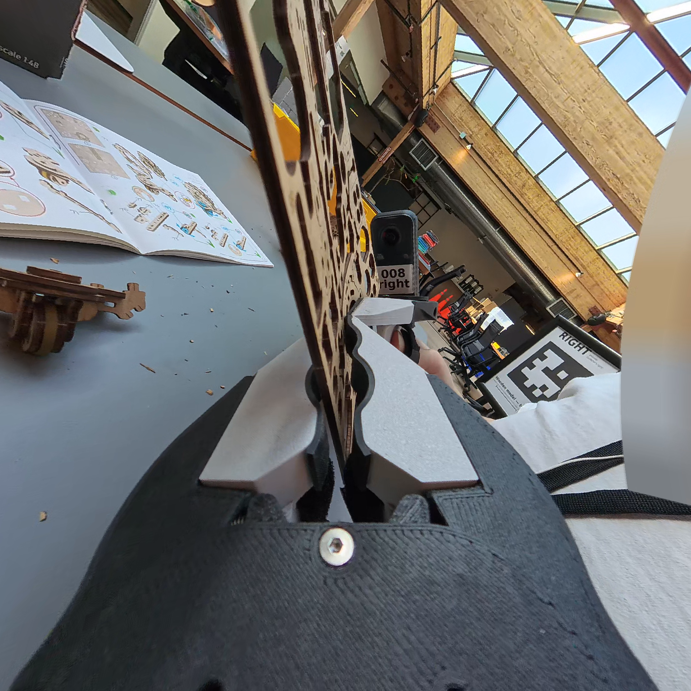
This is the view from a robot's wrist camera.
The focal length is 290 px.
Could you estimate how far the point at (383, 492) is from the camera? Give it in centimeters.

7.1 centimeters

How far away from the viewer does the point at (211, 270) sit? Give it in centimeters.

23.6 centimeters

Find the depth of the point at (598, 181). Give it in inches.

139.2 inches

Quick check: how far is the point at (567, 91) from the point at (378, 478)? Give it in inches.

199.2 inches

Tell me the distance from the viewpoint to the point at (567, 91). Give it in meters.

3.320 meters

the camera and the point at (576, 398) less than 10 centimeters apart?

No

